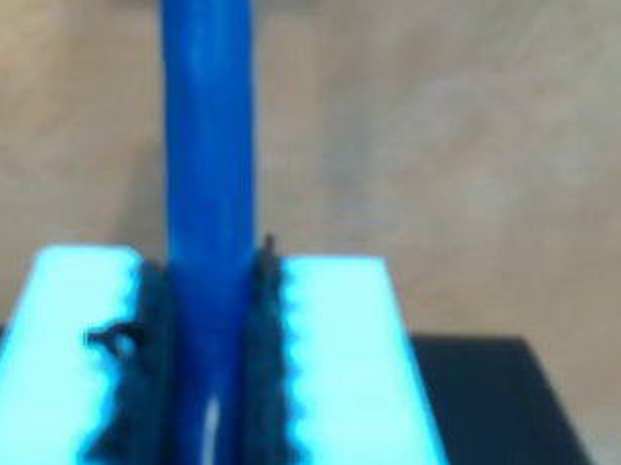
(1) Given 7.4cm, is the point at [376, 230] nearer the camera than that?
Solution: no
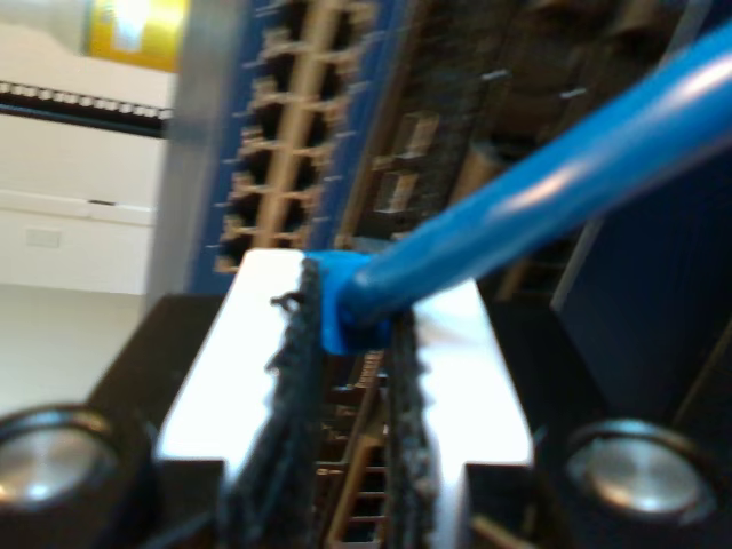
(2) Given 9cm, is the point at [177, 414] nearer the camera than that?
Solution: yes
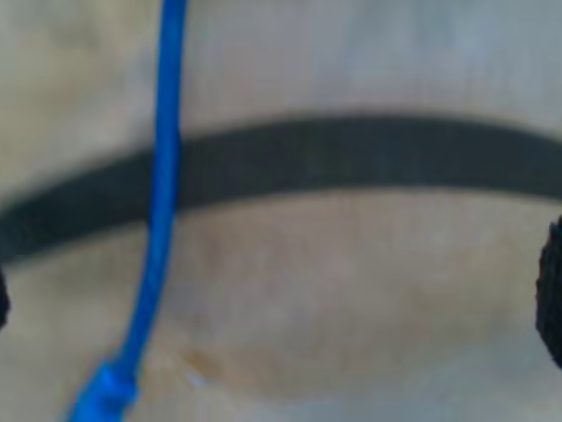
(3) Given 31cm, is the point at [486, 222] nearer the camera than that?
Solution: yes
